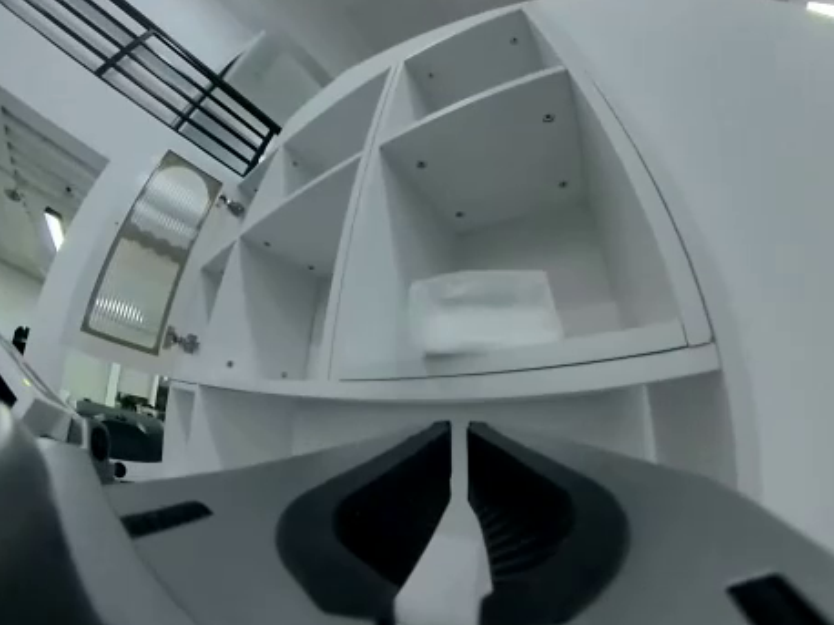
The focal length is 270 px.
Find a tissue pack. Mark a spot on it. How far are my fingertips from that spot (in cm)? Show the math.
Where the fingertips would meet: at (438, 424), depth ≈ 10.7 cm
Tissue pack: at (483, 316), depth ≈ 19.3 cm
Ahead = object depth - fingertip depth = 19.3 - 10.7 = 8.6 cm
Right of the fingertips ≈ 2.6 cm
Down from the fingertips ≈ -3.8 cm
Straight-line distance = √(ahead² + right² + down²) = √(8.6² + 2.6² + (-3.8)²) = 9.8 cm
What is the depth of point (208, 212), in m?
0.688
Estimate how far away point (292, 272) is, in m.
0.656
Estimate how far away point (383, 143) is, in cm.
35.4
